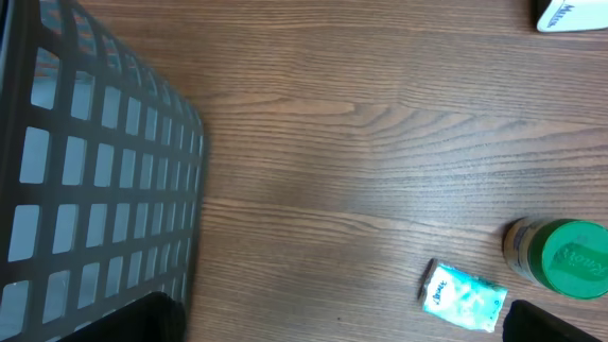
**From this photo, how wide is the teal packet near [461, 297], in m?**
Around 0.049m

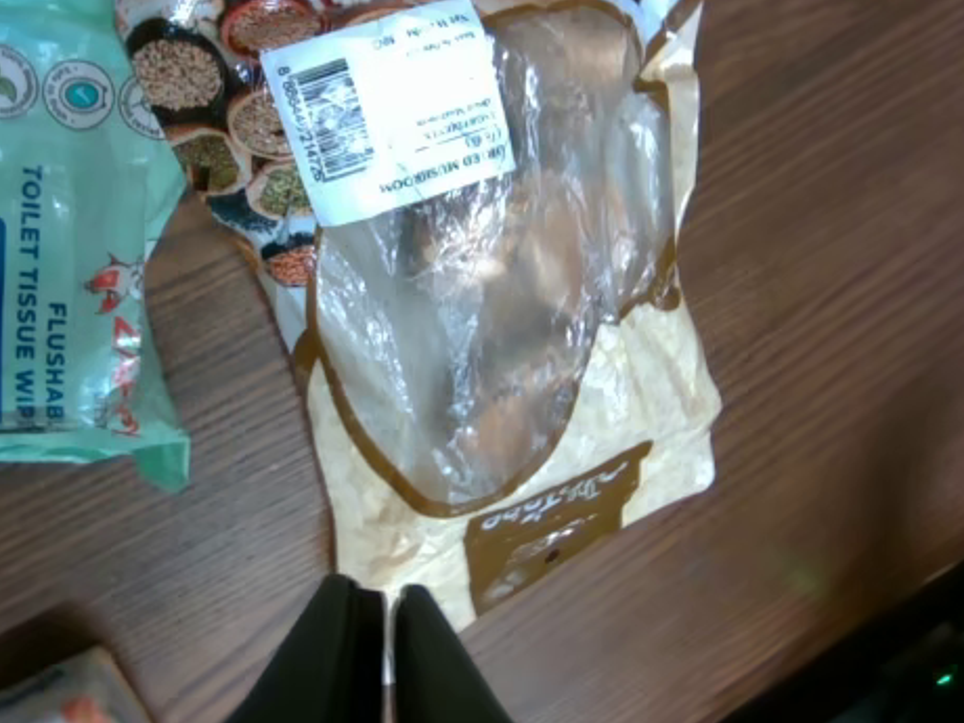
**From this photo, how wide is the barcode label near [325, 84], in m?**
Around 0.011m

